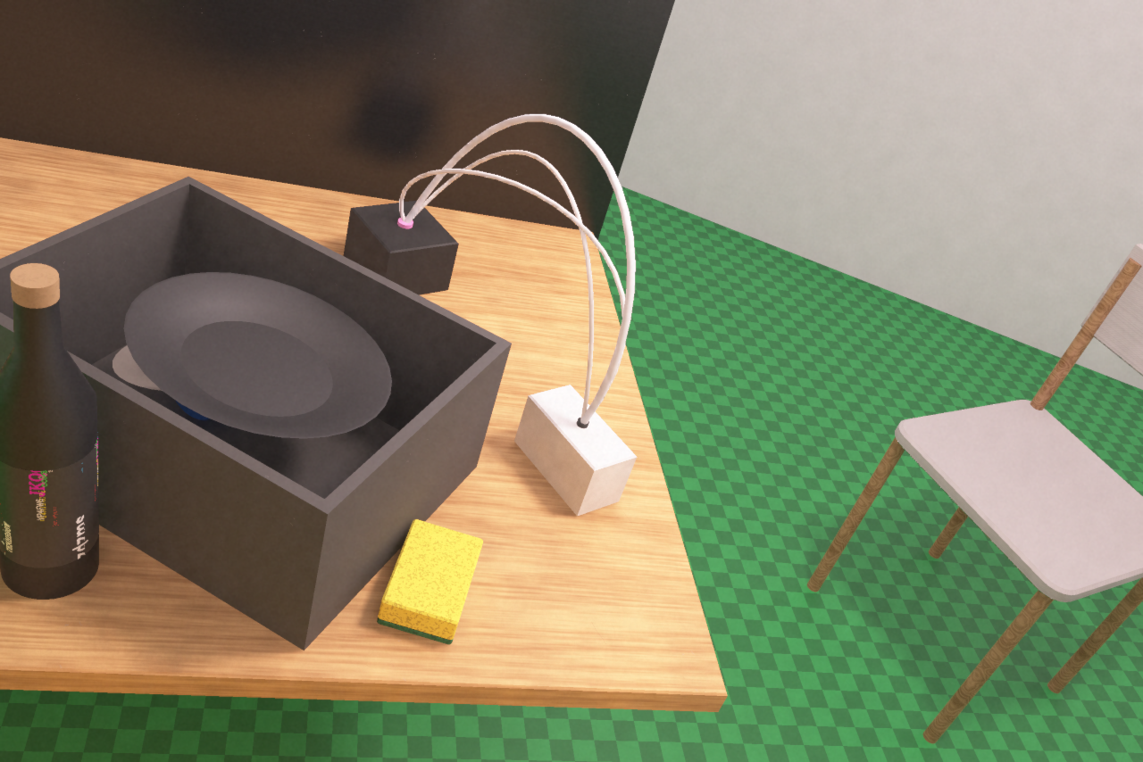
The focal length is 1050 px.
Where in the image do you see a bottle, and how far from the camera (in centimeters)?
[45,450], 77.4 centimeters

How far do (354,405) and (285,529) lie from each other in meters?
0.174

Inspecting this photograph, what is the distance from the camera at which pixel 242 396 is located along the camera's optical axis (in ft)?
3.065

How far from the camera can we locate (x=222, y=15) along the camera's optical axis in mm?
1324

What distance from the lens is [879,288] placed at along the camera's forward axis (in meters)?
3.426

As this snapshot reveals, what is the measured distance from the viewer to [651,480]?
1.191 m

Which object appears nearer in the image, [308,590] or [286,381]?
[308,590]

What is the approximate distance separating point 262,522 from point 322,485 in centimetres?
21.1

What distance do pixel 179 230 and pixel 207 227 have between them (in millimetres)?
32

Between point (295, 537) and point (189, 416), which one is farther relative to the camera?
point (189, 416)

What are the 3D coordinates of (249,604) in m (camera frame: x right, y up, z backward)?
(-0.276, -0.192, -0.902)

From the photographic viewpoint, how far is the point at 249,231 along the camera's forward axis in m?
1.098

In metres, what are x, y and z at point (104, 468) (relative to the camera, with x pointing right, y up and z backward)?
(-0.401, -0.075, -0.900)

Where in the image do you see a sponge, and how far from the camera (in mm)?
(430,582), 952 mm

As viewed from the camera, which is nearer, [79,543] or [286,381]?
[79,543]

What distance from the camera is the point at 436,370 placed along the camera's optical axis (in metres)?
1.078

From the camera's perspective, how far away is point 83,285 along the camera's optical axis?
3.373 feet

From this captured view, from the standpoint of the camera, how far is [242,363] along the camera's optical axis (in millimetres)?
971

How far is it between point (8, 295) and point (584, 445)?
560 mm
